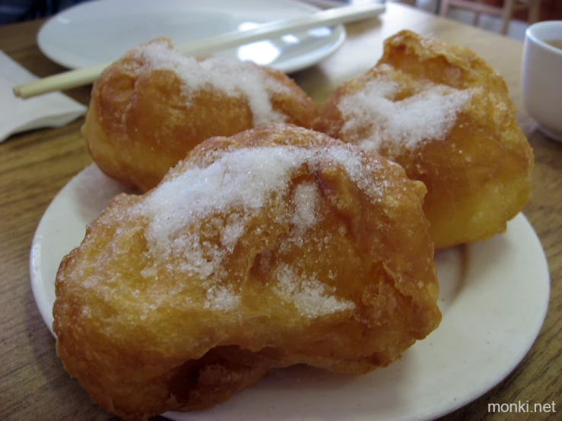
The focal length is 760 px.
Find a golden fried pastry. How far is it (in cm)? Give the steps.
Position in the image: (248, 273)
Opposite edges: (56, 334), (424, 219)
Size in pixels = √((424 − 56)² + (334 − 219)²) = 386 px
Real size ≈ 9.3 cm
Distance from the camera = focal length × real size ÷ size in pixels = 760 × 9.3 ÷ 386 = 18.3 cm
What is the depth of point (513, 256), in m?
0.233
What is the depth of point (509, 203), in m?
0.236
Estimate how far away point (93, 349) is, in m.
0.173
